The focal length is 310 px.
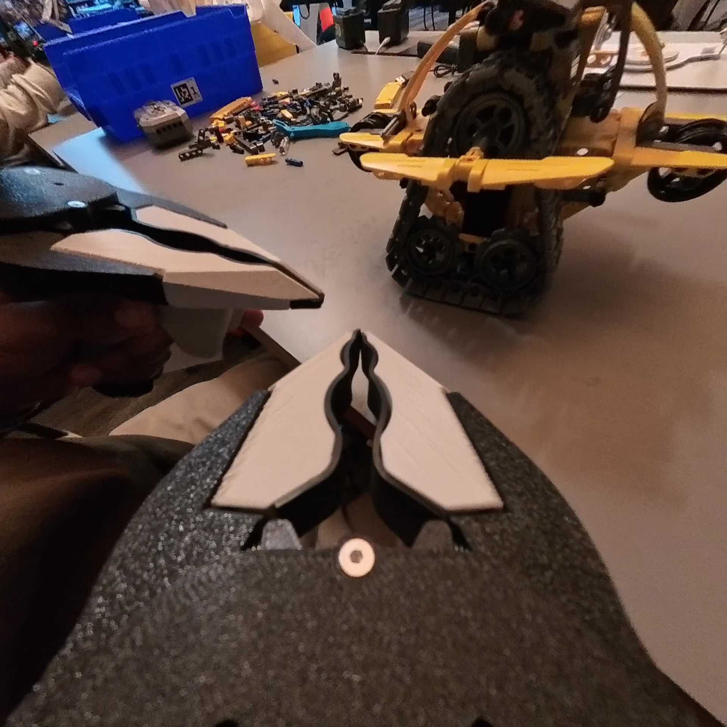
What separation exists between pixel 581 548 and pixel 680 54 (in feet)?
2.063

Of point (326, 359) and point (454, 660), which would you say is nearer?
point (454, 660)

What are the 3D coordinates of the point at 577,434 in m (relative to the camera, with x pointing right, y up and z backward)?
(0.099, -0.033, -0.142)

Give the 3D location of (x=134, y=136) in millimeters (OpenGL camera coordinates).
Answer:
(-369, 366, -492)

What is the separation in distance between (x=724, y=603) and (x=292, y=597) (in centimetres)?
15.1

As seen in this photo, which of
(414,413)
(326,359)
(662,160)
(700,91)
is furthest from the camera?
(700,91)

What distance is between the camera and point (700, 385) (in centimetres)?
14.7

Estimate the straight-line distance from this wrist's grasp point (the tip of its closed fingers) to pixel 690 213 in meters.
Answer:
0.262

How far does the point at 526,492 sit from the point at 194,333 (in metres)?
0.153

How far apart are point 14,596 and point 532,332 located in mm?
262

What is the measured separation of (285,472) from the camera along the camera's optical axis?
2.78 inches

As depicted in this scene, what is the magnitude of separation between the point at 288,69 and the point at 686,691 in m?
0.925

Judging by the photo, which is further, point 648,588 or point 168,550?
point 648,588

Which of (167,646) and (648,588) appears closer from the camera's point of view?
(167,646)

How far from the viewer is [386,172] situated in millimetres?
127

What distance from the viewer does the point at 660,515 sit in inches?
4.71

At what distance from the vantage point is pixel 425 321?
0.635 feet

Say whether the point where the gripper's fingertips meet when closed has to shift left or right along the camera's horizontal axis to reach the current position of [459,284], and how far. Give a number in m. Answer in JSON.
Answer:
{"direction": "right", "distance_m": 0.062}

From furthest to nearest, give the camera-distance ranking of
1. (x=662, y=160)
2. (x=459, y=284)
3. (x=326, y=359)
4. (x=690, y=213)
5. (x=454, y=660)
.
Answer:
1. (x=690, y=213)
2. (x=459, y=284)
3. (x=662, y=160)
4. (x=326, y=359)
5. (x=454, y=660)

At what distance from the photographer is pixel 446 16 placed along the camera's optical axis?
9.691 ft

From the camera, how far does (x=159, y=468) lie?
0.222 m

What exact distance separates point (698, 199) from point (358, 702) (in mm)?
354

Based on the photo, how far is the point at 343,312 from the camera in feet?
0.681

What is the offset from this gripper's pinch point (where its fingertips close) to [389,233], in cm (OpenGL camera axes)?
(2.2, 9.4, -10.2)

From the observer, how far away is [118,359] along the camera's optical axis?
167 mm

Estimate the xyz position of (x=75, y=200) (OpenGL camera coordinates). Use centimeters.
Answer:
(-12.8, 7.2, -13.5)

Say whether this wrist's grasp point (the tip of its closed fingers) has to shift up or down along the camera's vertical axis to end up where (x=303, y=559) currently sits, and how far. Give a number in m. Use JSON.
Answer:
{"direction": "down", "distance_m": 0.048}
